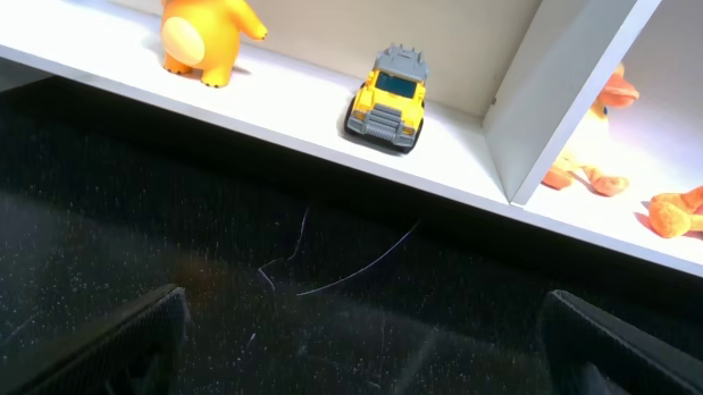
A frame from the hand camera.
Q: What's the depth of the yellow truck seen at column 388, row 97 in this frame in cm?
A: 29.6 centimetres
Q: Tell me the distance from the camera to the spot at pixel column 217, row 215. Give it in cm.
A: 33.7 centimetres
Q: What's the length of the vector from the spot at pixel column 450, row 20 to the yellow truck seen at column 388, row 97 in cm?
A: 17.4 centimetres
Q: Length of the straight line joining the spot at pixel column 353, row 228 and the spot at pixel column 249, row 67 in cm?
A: 20.9 centimetres
